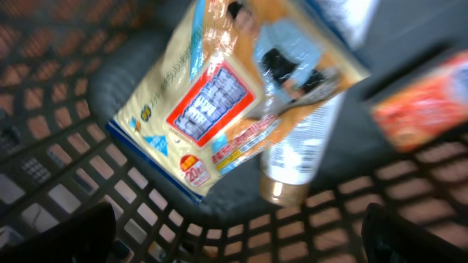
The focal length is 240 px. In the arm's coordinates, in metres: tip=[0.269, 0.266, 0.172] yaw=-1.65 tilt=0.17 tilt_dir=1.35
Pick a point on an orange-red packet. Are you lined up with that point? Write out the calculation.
Orange-red packet: pixel (420, 109)
Going straight down, the gripper lands at: (254, 124)
Offset right in the image: about 0.127 m
Offset up in the image: about 0.010 m
Image right, in the arm's axes = (cos(yaw), sin(yaw)) = (cos(-1.65), sin(-1.65)) = (-0.079, -0.997)
Image up, in the arm's axes = (-sin(yaw), cos(yaw)) = (0.997, -0.079)
Move = offset right * image right + offset up * image up = 0.127 * (-0.079, -0.997) + 0.010 * (0.997, -0.079) = (0.000, -0.127) m
Goal = tip + move = (0.269, 0.266) + (0.000, -0.127) = (0.269, 0.139) m
Length of the move = sqrt(0.000^2 + (-0.127)^2) = 0.127 m
Lined up (within 0.02 m)? 0.127 >= 0.02, so no
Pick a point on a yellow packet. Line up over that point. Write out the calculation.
Yellow packet: pixel (201, 109)
Going straight down, the gripper lands at: (254, 124)
Offset right in the image: about -0.044 m
Offset up in the image: about 0.004 m
Image right, in the arm's axes = (cos(yaw), sin(yaw)) = (cos(-1.65), sin(-1.65)) = (-0.079, -0.997)
Image up, in the arm's axes = (-sin(yaw), cos(yaw)) = (0.997, -0.079)
Move = offset right * image right + offset up * image up = -0.044 * (-0.079, -0.997) + 0.004 * (0.997, -0.079) = (0.007, 0.044) m
Goal = tip + move = (0.269, 0.266) + (0.007, 0.044) = (0.276, 0.310) m
Length of the move = sqrt(0.007^2 + 0.044^2) = 0.045 m
Lined up to begin with (within 0.02 m)? 0.045 >= 0.02, so no
